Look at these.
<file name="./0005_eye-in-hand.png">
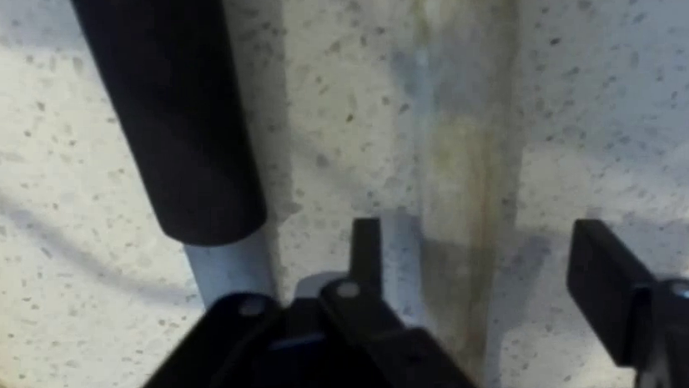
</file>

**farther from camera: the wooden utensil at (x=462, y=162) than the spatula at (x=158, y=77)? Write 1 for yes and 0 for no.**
1

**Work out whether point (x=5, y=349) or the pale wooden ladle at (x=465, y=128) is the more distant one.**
Point (x=5, y=349) is further.

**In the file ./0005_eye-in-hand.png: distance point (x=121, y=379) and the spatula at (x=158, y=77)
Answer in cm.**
Looks like 11.9cm.

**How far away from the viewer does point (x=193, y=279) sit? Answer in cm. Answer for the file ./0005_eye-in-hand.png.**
I'd say 17.8cm.

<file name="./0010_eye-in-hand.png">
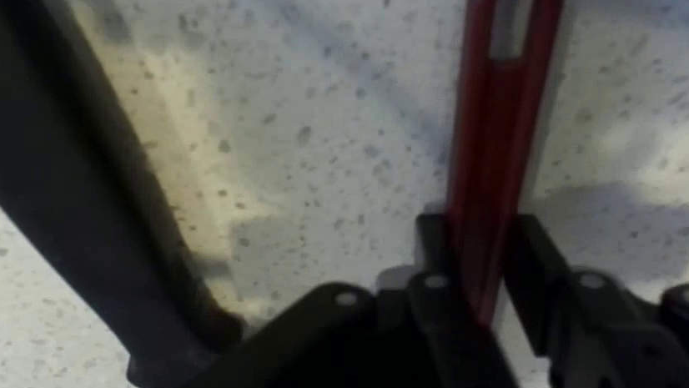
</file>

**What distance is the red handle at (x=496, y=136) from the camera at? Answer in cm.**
14.3cm from the camera.

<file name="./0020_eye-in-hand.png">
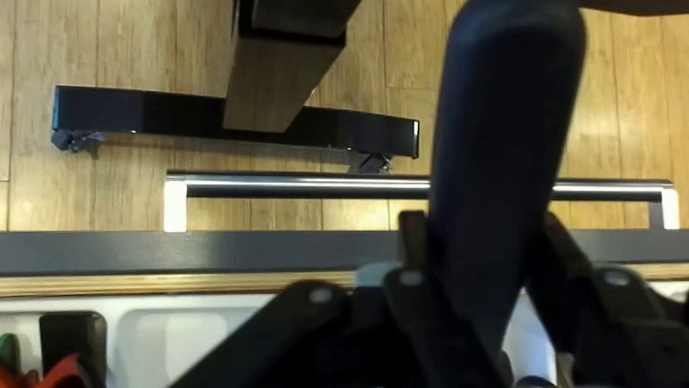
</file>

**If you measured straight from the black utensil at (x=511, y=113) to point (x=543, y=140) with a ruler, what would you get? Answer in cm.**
Somewhere around 1.1cm.

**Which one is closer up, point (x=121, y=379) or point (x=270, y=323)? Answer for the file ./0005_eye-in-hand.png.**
Pretty sure it's point (x=270, y=323).

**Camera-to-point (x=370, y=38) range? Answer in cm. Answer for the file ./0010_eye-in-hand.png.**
I'd estimate 13.5cm.

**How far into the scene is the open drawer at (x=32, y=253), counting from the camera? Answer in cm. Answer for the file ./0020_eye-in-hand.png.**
29.3cm.

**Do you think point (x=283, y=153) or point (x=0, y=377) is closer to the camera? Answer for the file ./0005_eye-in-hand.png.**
Point (x=283, y=153) is the nearer one.

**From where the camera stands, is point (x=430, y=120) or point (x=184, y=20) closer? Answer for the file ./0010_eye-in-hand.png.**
It looks like point (x=184, y=20) is nearer.

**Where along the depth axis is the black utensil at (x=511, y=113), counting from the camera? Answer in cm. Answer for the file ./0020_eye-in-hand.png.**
About 12.5cm from the camera.

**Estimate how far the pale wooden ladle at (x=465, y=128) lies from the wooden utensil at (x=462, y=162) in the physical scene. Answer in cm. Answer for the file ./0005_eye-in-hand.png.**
My estimate is 1.0cm.

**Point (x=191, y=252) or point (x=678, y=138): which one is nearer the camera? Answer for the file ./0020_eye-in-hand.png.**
Point (x=191, y=252).

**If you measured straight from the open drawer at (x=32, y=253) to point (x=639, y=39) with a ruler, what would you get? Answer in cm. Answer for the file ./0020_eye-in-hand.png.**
Approximately 143.8cm.

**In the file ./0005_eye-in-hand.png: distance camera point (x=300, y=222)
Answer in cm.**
I'd estimate 17.0cm.

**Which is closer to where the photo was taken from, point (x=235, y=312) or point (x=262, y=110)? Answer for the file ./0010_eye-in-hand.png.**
Point (x=262, y=110) is in front.

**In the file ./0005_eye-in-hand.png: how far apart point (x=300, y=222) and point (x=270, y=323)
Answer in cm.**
I'd say 6.0cm.

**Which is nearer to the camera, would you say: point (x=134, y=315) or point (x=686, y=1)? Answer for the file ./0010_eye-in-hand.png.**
Point (x=686, y=1) is closer.

